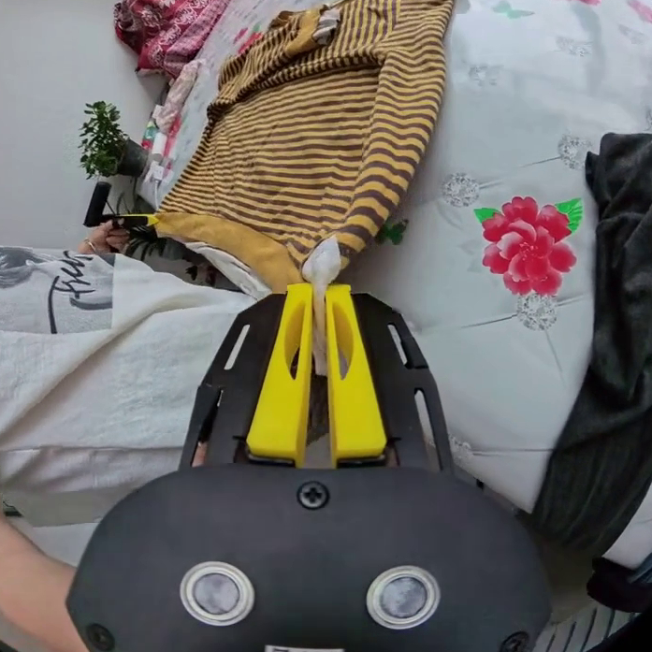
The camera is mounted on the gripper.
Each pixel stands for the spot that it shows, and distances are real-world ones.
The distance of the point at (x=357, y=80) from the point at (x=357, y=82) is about 0.003 metres.
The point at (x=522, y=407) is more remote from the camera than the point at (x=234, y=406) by 0.082 metres.
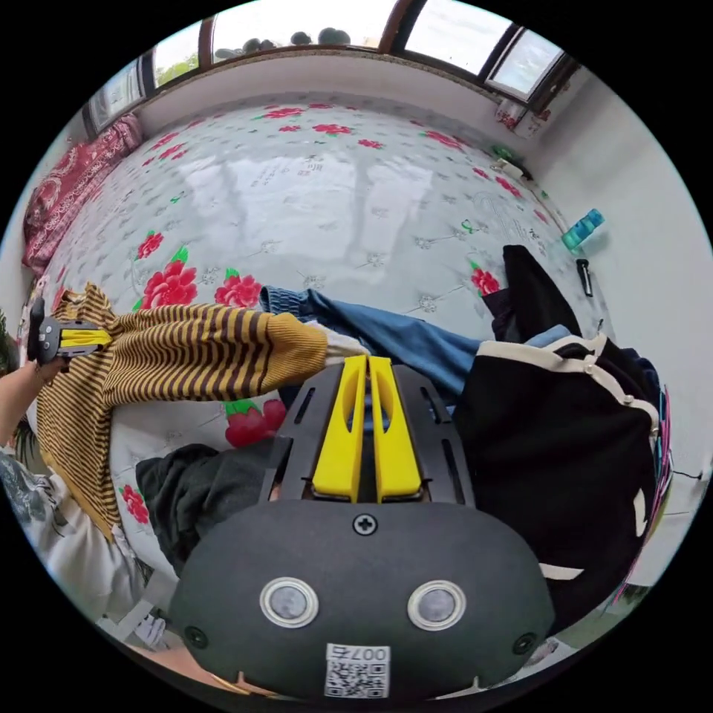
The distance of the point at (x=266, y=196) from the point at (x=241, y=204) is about 0.050 metres.
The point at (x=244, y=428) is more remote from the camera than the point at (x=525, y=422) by 0.090 metres.
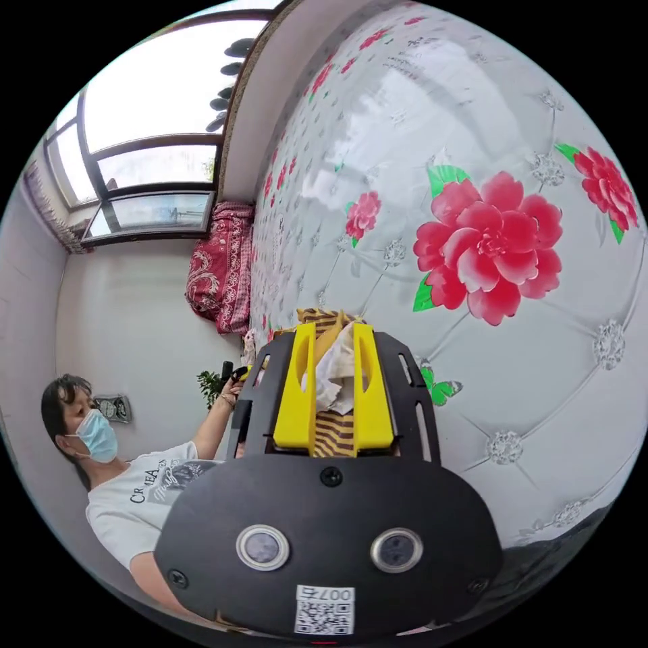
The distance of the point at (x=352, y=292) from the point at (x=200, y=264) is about 1.468 metres.
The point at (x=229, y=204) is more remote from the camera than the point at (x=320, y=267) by 0.882 metres.
